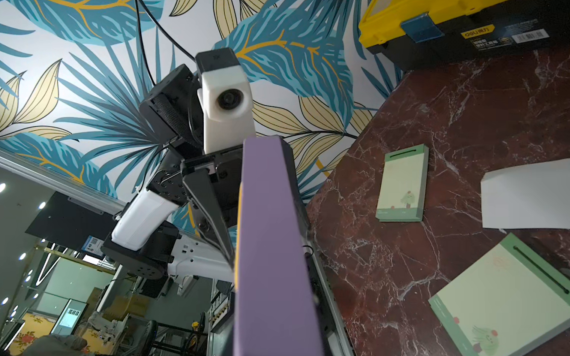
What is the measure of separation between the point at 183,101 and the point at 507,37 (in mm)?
526

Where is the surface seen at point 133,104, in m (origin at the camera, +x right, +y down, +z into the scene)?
(-0.403, -0.182, 0.644)

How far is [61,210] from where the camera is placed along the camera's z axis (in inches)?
31.18

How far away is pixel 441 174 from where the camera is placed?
0.480 meters

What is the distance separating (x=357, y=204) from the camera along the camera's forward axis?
632 millimetres

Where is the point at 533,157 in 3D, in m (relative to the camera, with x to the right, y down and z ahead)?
(0.353, -0.029, 0.376)

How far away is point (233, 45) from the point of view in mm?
623

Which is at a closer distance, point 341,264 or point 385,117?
point 341,264

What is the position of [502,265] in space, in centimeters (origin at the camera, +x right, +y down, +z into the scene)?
(27.7, 10.4, 34.4)

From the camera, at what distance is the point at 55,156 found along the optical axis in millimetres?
669

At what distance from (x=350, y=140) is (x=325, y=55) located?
0.847ft

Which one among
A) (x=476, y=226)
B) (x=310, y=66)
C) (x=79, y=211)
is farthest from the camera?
(x=79, y=211)

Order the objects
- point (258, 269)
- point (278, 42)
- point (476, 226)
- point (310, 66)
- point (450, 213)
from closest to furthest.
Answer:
point (258, 269) < point (476, 226) < point (450, 213) < point (278, 42) < point (310, 66)

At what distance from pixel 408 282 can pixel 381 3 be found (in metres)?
0.545

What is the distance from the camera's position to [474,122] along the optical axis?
0.468 metres

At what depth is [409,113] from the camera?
24.03 inches

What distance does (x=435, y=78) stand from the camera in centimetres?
58.6

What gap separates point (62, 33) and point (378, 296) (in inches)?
33.85

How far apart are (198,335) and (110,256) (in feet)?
10.965

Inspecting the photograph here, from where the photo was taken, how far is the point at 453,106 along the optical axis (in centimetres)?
51.8

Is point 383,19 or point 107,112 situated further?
point 107,112

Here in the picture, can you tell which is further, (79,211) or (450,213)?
(79,211)

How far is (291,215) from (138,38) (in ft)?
2.260
